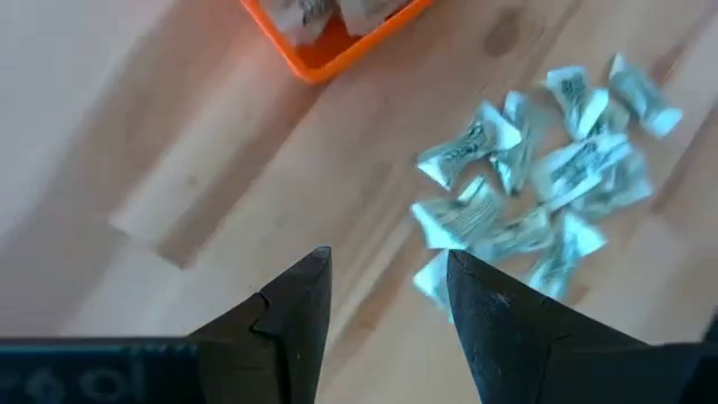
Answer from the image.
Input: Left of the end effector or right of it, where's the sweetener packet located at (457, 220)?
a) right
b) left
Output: a
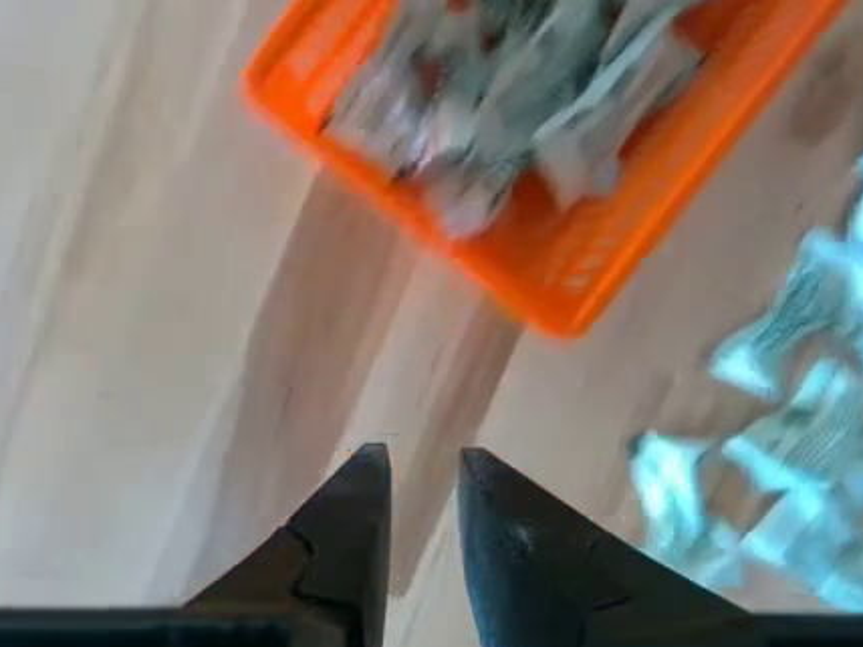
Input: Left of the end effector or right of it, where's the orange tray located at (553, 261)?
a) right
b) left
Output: a
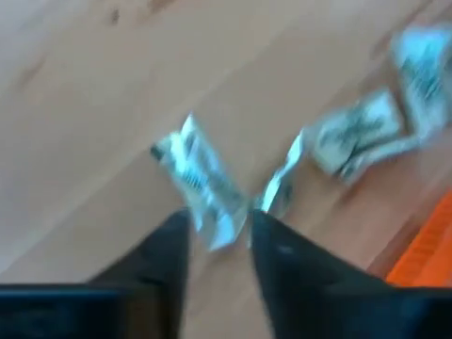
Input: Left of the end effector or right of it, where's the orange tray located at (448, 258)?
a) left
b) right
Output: b
